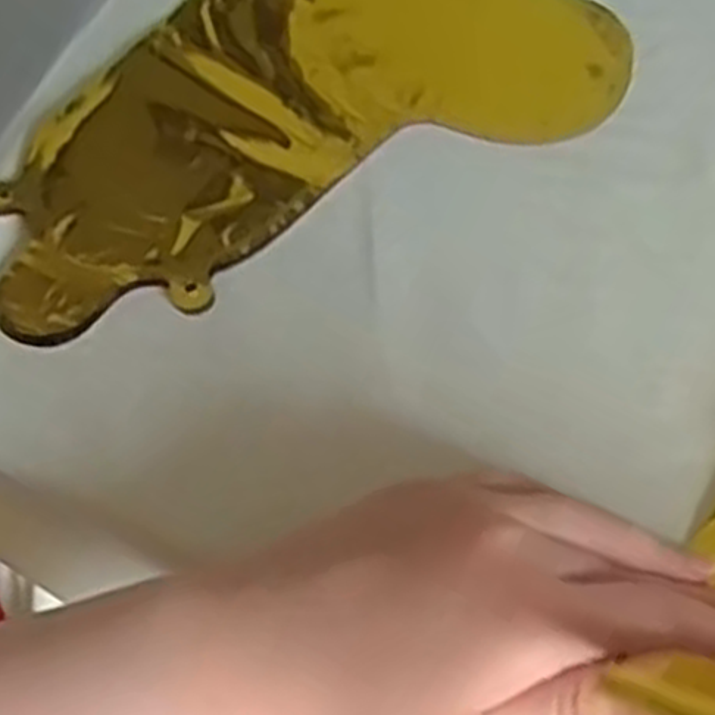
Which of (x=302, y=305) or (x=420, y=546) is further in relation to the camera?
(x=302, y=305)

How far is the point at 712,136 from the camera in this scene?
1.588ft

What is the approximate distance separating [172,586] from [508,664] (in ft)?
0.325

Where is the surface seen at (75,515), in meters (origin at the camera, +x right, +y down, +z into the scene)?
(-0.100, 0.057, 0.416)

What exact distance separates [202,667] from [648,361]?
0.201 metres

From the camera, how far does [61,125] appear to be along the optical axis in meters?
0.498

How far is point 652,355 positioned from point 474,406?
0.069m

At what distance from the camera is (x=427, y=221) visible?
0.463 m

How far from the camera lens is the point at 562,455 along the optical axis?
0.401 meters

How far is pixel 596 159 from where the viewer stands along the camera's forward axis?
484 mm

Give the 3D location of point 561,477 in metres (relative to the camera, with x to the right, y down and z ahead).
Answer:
(0.069, 0.041, 0.394)

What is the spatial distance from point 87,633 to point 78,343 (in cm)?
13.5

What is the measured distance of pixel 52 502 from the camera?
1.365ft

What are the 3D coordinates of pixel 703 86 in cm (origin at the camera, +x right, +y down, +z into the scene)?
(14.4, -11.1, 50.1)

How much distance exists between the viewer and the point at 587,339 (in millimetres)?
433

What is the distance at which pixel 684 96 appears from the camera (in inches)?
19.65

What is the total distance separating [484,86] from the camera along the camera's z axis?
50.7cm

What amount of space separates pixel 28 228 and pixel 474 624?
259 mm
